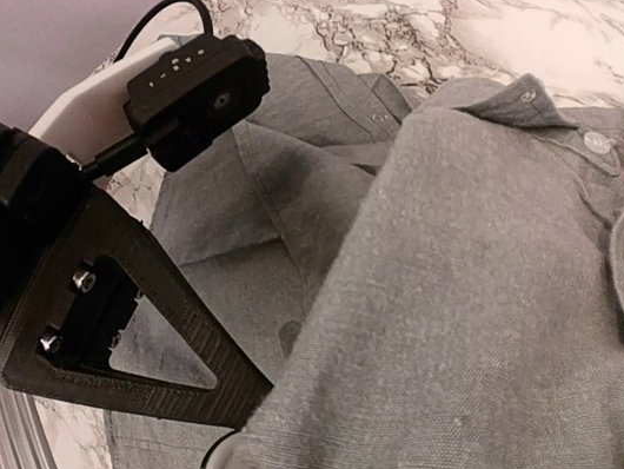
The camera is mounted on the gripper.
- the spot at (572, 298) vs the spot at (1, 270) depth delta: 5 cm
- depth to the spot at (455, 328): 12 cm
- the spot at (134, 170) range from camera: 31 cm
